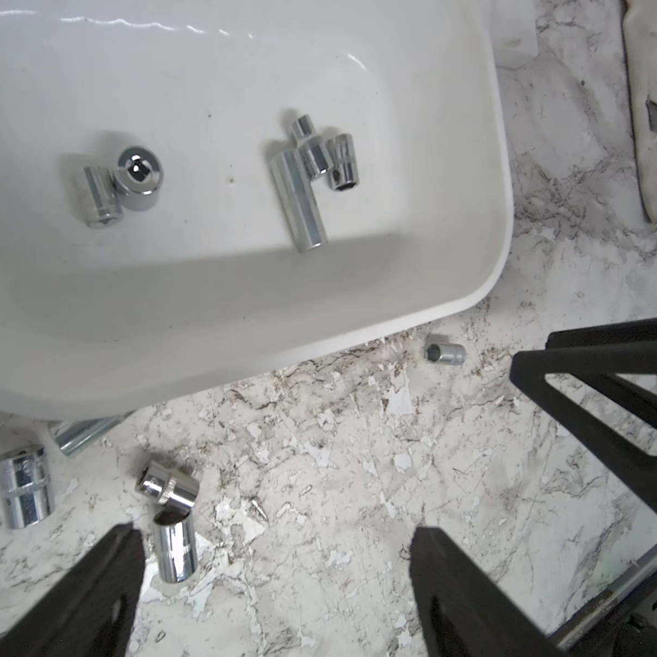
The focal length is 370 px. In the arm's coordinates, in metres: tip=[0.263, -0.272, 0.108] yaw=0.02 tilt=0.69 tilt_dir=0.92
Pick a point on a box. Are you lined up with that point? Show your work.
Box: at (205, 263)
Spot straight below the gripper: (185, 454)
Error right in the image ≈ 0.008 m
Error up in the image ≈ 0.089 m
Image right, in the arm's axes = (cos(yaw), sin(yaw)) = (cos(0.02), sin(0.02)) = (1.000, 0.020)
Image up, in the arm's axes = (-sin(yaw), cos(yaw)) = (-0.020, 1.000)
Move = error right * image right + error up * image up = 0.008 * (1.000, 0.020) + 0.089 * (-0.020, 1.000) = (0.006, 0.089) m
New position = tip + move = (0.263, -0.272) + (0.006, 0.089) = (0.269, -0.183) m
Length of the move = sqrt(0.006^2 + 0.089^2) = 0.089 m
Lined up (within 0.02 m)? 0.089 >= 0.02, so no
